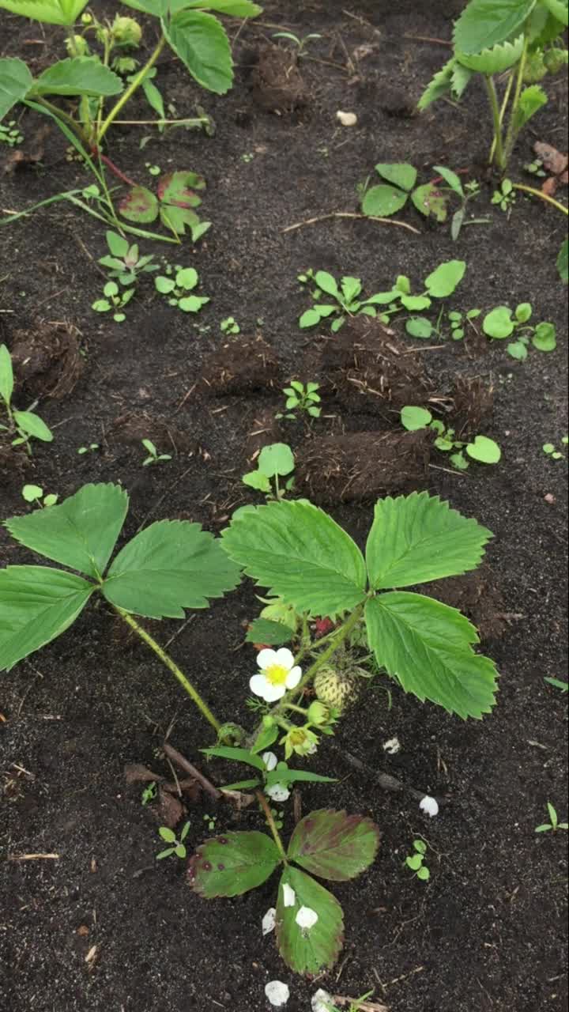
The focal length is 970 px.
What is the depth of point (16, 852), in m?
0.569
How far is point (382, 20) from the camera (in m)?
1.045
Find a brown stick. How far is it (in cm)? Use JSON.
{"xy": [352, 217], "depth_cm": 88.3}
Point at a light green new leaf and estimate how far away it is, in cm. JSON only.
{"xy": [299, 556], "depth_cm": 53.3}
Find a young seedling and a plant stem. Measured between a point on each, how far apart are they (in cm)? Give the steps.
Young seedling: at (449, 439), depth ≈ 75.1 cm
Plant stem: at (170, 667), depth ≈ 57.6 cm
Offset in the image plane ≈ 24.5 cm
Depth offset = 75.1 − 57.6 = 17.5 cm
Straight-line distance = √(offset in the image plane² + depth offset²) = √(24.5² + 17.5²) = 30.1 cm
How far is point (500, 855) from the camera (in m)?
0.609
